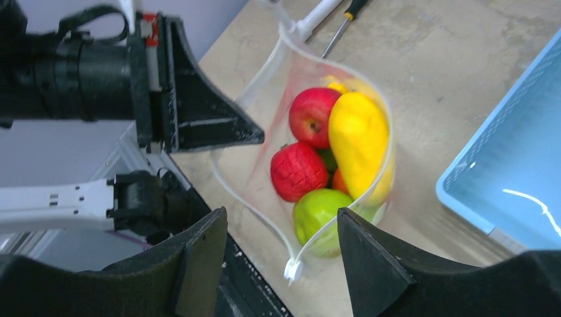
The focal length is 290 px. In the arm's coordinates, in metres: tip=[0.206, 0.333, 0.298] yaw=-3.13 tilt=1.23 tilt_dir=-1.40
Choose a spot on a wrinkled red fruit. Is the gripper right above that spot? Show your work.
Wrinkled red fruit: pixel (298, 170)
Spot straight below the gripper: (371, 252)
Gap right in the picture ≈ -0.047 m
Gap up in the picture ≈ 0.079 m
Picture right, in the arm's axes = (cos(yaw), sin(yaw)) = (cos(-3.13), sin(-3.13)) = (-1.000, -0.012)
Picture up, in the arm's axes = (-sin(yaw), cos(yaw)) = (0.012, -1.000)
Move = gap right × picture right + gap up × picture up = -0.047 × (-1.000, -0.012) + 0.079 × (0.012, -1.000) = (0.048, -0.078) m
Goal = tip + move = (0.206, 0.333) + (0.048, -0.078) = (0.254, 0.255) m
Distance to move = √(0.048² + (-0.078)²) = 0.092 m
Lined up (within 0.02 m)? 0.092 ≥ 0.02, so no
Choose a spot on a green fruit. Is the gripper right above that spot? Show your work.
Green fruit: pixel (316, 207)
Spot straight below the gripper: (371, 252)
Gap right in the picture ≈ -0.024 m
Gap up in the picture ≈ 0.032 m
Picture right, in the arm's axes = (cos(yaw), sin(yaw)) = (cos(-3.13), sin(-3.13)) = (-1.000, -0.012)
Picture up, in the arm's axes = (-sin(yaw), cos(yaw)) = (0.012, -1.000)
Move = gap right × picture right + gap up × picture up = -0.024 × (-1.000, -0.012) + 0.032 × (0.012, -1.000) = (0.024, -0.032) m
Goal = tip + move = (0.206, 0.333) + (0.024, -0.032) = (0.230, 0.301) m
Distance to move = √(0.024² + (-0.032)²) = 0.040 m
Lined up (within 0.02 m)? 0.040 ≥ 0.02, so no
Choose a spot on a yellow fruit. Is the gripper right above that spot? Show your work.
Yellow fruit: pixel (359, 128)
Spot straight below the gripper: (371, 252)
Gap right in the picture ≈ 0.026 m, ignoring height (the point only appears left of the landing spot because of the viewpoint)
Gap up in the picture ≈ 0.103 m
Picture right, in the arm's axes = (cos(yaw), sin(yaw)) = (cos(-3.13), sin(-3.13)) = (-1.000, -0.012)
Picture up, in the arm's axes = (-sin(yaw), cos(yaw)) = (0.012, -1.000)
Move = gap right × picture right + gap up × picture up = 0.026 × (-1.000, -0.012) + 0.103 × (0.012, -1.000) = (-0.025, -0.103) m
Goal = tip + move = (0.206, 0.333) + (-0.025, -0.103) = (0.181, 0.230) m
Distance to move = √((-0.025)² + (-0.103)²) = 0.106 m
Lined up (within 0.02 m)? 0.106 ≥ 0.02, so no
